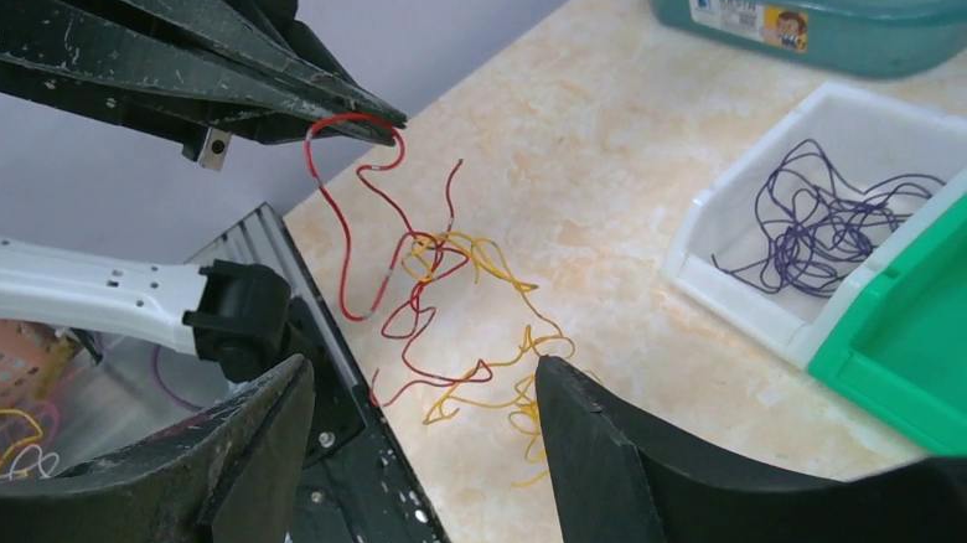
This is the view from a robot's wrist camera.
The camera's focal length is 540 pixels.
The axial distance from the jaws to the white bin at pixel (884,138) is 24 cm.
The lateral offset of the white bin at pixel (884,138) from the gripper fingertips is 32 cm right.
